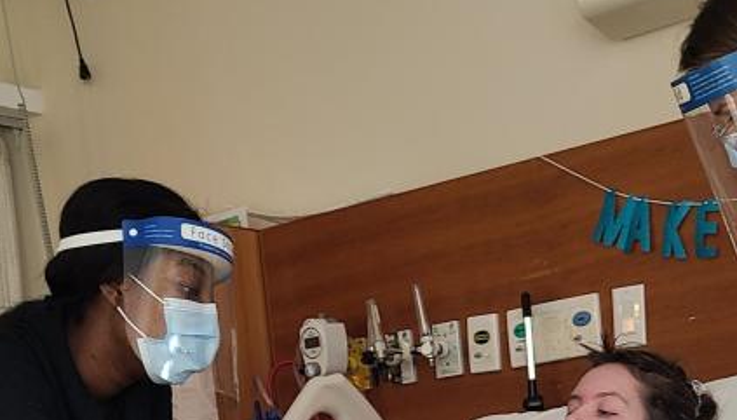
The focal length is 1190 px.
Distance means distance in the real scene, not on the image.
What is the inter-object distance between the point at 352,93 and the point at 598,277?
37.8 inches

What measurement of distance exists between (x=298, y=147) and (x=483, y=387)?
0.96m

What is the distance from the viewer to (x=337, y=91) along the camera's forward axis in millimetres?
3362

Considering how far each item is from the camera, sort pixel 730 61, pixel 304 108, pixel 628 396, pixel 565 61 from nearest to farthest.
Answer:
pixel 730 61, pixel 628 396, pixel 565 61, pixel 304 108

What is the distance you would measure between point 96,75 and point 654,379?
2.41 meters

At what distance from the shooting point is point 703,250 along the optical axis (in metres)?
2.54

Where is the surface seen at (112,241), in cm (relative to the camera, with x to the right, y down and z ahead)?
(-40, 5, 188)

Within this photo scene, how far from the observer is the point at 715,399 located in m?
2.32

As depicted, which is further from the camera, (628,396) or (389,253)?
(389,253)

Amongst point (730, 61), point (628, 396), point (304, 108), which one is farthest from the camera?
point (304, 108)

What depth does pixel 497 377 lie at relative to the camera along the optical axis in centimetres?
288

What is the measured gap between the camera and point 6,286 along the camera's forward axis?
4015 mm

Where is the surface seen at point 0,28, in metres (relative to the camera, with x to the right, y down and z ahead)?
(-1.28, -0.63, 4.31)

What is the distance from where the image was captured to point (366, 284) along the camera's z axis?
10.4 ft

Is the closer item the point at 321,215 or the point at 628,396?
the point at 628,396

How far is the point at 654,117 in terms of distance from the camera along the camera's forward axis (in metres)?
2.71

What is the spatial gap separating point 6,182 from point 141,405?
230 cm

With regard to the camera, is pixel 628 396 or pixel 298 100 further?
pixel 298 100

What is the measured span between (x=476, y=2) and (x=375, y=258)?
71 centimetres

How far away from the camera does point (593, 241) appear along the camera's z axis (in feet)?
8.95

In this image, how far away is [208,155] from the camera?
3.71 meters

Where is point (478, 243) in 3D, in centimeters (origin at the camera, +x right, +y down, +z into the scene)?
(27, 8, 294)

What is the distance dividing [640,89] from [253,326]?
1291mm
